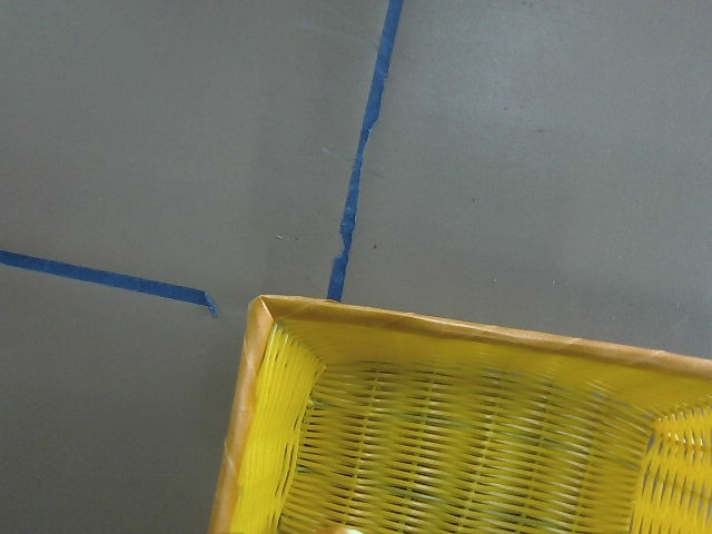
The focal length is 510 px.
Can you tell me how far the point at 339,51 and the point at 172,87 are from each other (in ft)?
0.409

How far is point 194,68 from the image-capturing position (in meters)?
0.377

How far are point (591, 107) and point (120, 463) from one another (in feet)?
1.336

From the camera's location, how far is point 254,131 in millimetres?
369

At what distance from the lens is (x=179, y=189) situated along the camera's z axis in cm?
36.9

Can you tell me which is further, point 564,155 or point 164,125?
point 164,125

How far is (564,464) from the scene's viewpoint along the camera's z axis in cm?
32.7

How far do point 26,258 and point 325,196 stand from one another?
223mm

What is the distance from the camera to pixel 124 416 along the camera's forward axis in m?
0.359

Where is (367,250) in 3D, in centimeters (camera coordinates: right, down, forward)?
(0.7, -1.0, 35.6)

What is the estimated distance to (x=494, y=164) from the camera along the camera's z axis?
1.163 feet

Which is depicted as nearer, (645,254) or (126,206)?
(645,254)

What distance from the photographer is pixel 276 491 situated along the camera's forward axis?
325 millimetres

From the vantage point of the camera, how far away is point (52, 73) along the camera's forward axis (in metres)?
0.385

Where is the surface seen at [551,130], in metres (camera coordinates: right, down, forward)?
(0.133, -0.093, 0.354)

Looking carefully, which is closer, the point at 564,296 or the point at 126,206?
the point at 564,296

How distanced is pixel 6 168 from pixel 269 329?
25.5 centimetres

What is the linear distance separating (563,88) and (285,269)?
0.230 meters

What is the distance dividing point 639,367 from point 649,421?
71 millimetres

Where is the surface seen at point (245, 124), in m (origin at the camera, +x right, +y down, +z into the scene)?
(-0.081, -0.102, 0.370)

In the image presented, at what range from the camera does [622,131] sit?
1.148ft
